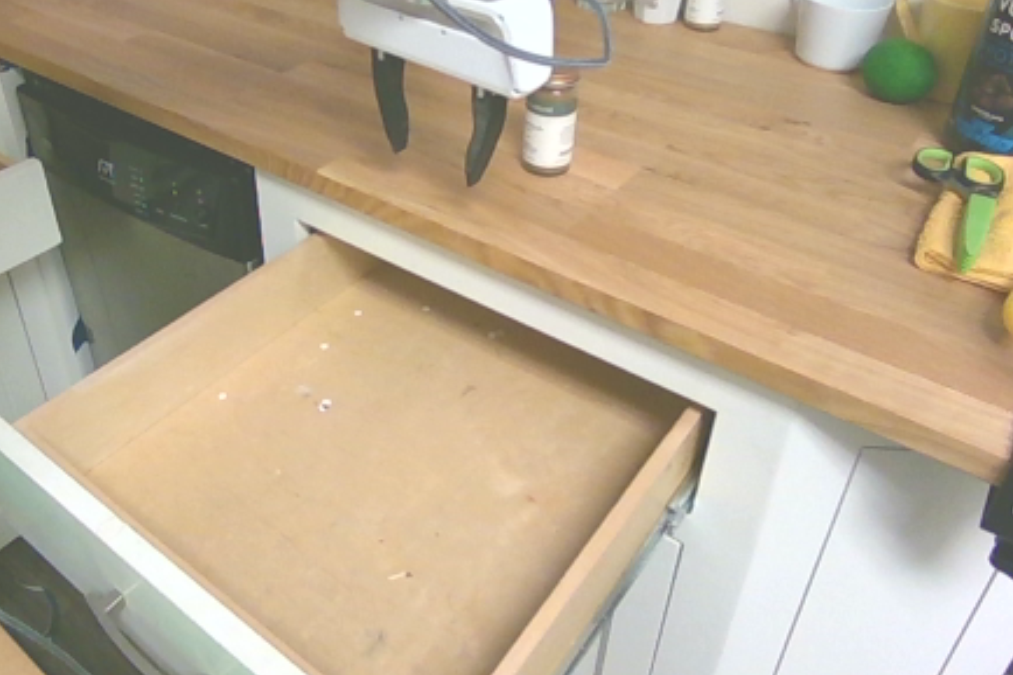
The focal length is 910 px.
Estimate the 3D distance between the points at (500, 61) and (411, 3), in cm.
9.3
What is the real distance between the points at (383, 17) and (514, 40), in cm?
13.5
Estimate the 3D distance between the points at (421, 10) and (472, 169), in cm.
13.3
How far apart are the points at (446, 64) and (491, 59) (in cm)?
4.6
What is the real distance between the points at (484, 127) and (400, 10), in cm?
11.2
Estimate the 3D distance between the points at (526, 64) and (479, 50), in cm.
4.1
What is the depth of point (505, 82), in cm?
66.5
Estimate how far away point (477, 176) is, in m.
0.744
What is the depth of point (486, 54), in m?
0.667
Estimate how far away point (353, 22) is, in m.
0.758
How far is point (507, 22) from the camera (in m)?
0.632
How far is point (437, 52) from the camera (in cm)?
70.2
